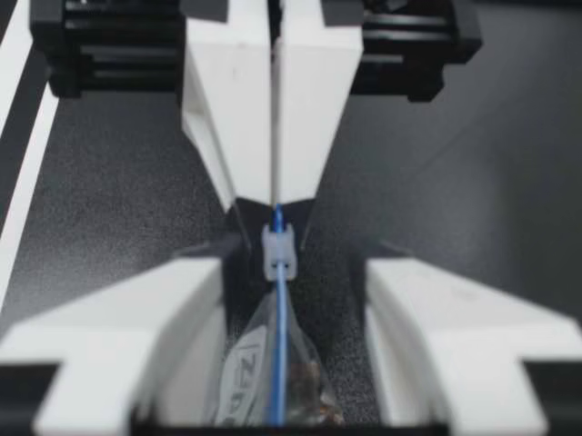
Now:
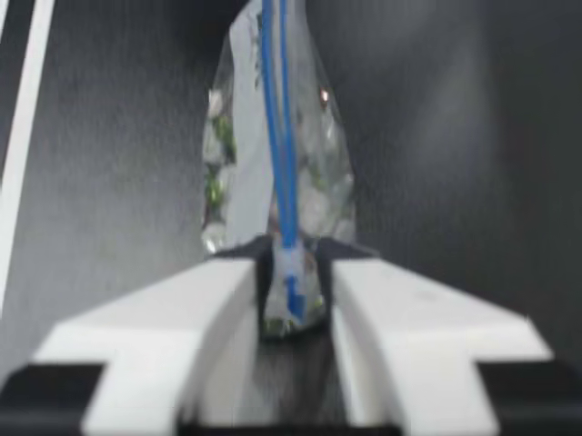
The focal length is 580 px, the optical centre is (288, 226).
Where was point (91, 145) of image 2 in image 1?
out of view
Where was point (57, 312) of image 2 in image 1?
out of view
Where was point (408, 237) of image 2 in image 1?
out of view
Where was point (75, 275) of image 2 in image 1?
out of view
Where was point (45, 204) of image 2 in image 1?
out of view
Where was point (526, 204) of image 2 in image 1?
out of view
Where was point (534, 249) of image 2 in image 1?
out of view
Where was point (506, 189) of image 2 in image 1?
out of view
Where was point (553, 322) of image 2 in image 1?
out of view
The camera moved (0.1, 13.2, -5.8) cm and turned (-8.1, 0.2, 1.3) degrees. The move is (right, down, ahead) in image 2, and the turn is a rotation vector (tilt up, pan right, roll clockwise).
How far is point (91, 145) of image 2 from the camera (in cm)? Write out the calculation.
Match in image 1: out of view, so can't triangulate
Depth ≈ 34.2 cm
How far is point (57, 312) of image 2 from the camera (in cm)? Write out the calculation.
Match in image 1: out of view, so can't triangulate
Depth ≈ 30.6 cm
